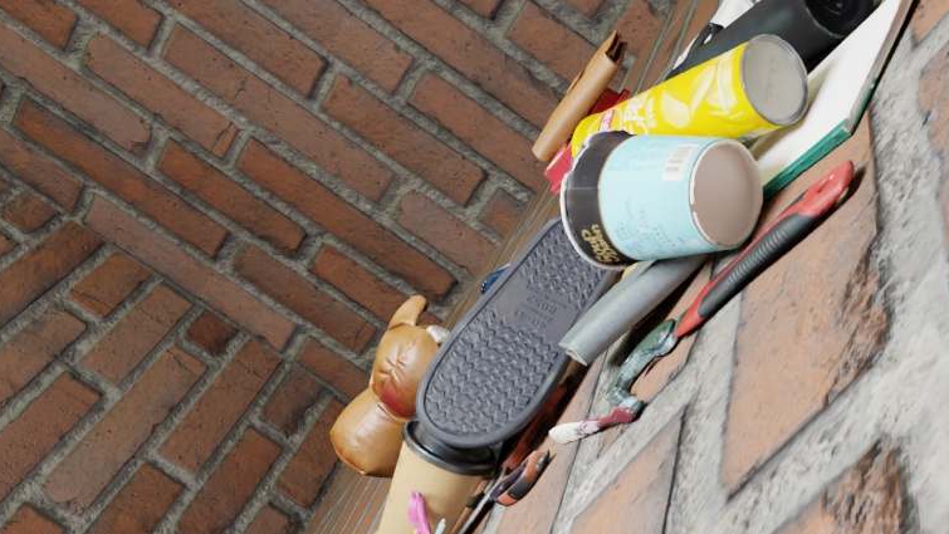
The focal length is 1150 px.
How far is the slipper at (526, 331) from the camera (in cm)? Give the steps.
Edges: (562, 225), (422, 430)
Real size parallel to the image plane: about 23.4 cm
Apparent size = sqrt((562 - 422)^2 + (430 - 225)^2) = 248 px
Distance from the camera = focal length * real size / apparent size = 1150 * 23.4 / 248 = 108.5 cm
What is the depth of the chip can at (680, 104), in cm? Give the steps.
Edges: (574, 154), (795, 50)
Real size parallel to the image plane: about 19.6 cm
Apparent size = sqrt((795 - 574)^2 + (154 - 50)^2) = 244 px
Distance from the camera = focal length * real size / apparent size = 1150 * 19.6 / 244 = 92.4 cm
